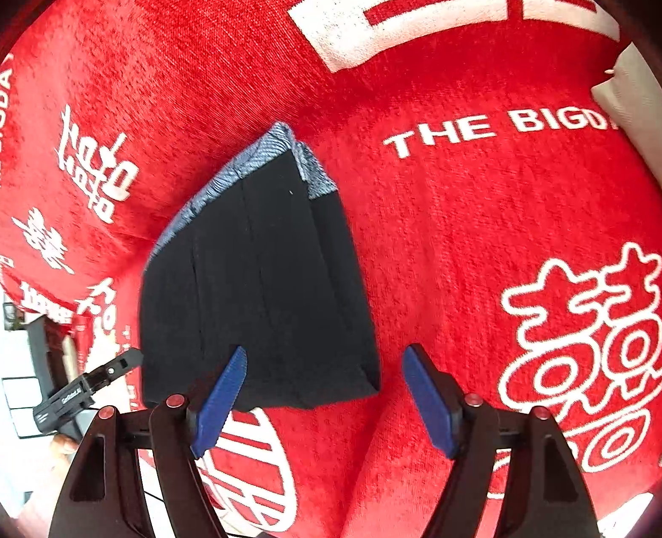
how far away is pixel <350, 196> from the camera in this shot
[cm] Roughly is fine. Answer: It's 20 centimetres away.
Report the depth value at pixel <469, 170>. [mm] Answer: About 155 millimetres from the camera.
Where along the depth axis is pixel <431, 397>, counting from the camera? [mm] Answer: Depth: 82 millimetres.
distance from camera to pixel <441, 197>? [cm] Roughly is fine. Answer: It's roughly 16 centimetres from the lens.
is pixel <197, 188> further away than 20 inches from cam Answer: No
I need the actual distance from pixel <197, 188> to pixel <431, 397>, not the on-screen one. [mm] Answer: Estimated: 308 millimetres.
